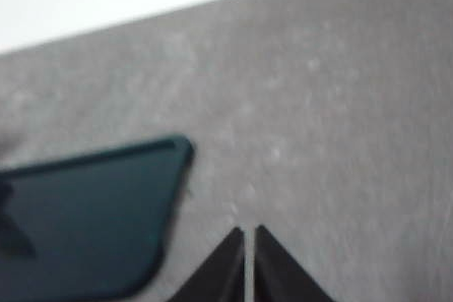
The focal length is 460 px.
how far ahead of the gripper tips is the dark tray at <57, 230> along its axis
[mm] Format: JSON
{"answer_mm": 201}

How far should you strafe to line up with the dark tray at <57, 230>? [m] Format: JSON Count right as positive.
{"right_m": -0.15}

